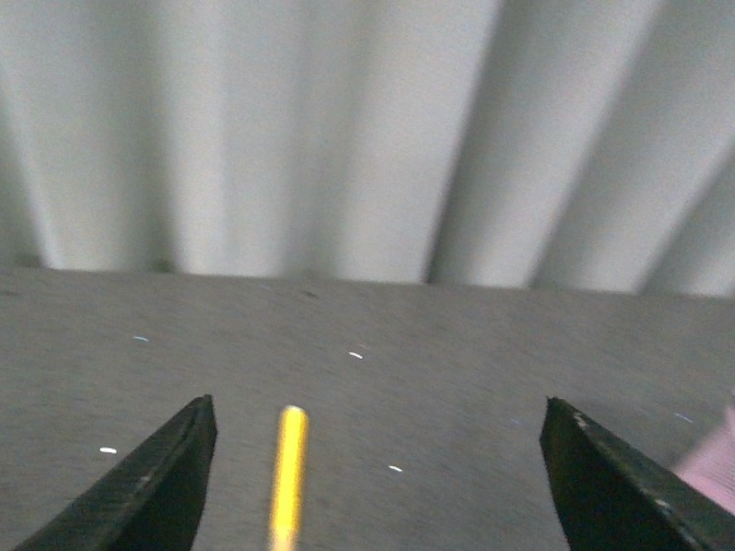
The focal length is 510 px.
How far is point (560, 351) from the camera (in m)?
0.513
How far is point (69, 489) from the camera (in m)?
0.323
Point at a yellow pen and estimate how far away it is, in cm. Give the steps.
Position in the image: (288, 513)
Endpoints: (270, 499), (302, 502)
Span in the image = √((302 − 270)² + (502 − 499)²) = 32 px
True span ≈ 2.1 cm
Depth = focal length × true span ÷ span in the image = 510 × 2.1 ÷ 32 = 33.5 cm
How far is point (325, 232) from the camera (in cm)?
52.9
